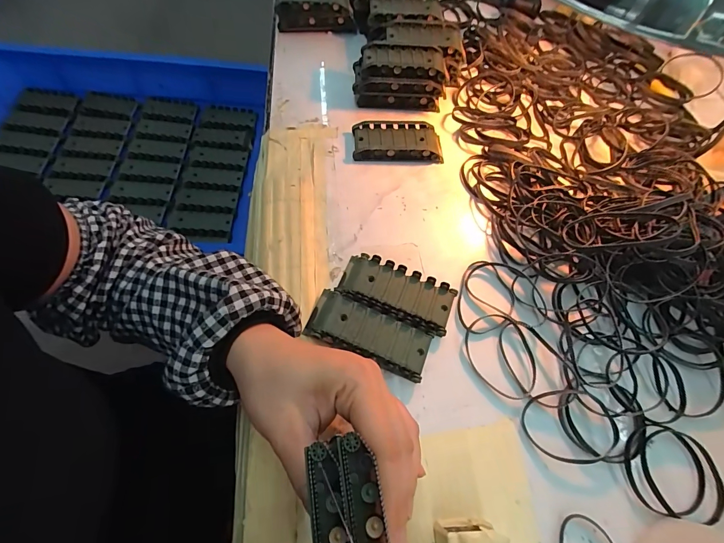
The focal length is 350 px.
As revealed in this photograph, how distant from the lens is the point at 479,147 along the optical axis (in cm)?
40.0

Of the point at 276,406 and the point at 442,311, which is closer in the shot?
the point at 276,406

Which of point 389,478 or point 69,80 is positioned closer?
point 389,478

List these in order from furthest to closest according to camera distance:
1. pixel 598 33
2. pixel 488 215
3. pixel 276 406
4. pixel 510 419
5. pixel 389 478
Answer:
1. pixel 598 33
2. pixel 488 215
3. pixel 510 419
4. pixel 276 406
5. pixel 389 478

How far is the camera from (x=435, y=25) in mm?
421

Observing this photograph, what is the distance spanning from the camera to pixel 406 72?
1.242ft

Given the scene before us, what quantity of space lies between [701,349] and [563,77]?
0.342 m

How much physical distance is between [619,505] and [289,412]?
9.66 inches

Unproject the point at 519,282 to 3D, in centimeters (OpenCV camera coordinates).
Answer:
(14.2, 1.0, 31.9)

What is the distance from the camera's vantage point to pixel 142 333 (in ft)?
0.884

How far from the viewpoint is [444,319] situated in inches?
11.64

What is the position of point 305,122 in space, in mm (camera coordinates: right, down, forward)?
(-65, -170, 402)

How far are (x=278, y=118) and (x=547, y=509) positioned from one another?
43.5 cm

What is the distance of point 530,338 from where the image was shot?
29.9 cm

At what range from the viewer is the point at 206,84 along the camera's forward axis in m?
0.605

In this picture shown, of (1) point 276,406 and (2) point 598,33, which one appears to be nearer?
(1) point 276,406

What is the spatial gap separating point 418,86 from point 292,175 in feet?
0.556

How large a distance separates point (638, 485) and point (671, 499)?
0.072 feet

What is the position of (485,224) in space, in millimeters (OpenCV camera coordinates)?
(125, -47, 357)

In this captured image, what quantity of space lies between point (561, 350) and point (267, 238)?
0.890 ft

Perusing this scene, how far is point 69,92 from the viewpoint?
599 millimetres

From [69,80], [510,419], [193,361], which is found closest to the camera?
[193,361]

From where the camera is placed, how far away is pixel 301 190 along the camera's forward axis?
13.72 inches
